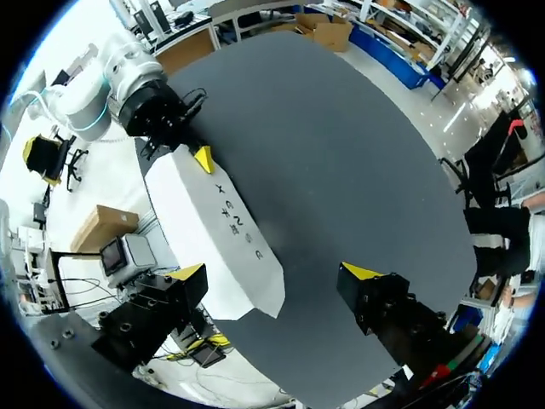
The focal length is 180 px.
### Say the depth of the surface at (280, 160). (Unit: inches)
14.0 in.

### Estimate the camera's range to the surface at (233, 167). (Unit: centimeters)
35.8 cm.

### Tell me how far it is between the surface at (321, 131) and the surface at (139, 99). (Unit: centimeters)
35.1 cm.

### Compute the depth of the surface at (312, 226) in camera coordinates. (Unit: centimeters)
32.8 cm.

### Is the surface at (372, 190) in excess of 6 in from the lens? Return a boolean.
True

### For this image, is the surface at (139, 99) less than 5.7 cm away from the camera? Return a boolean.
False

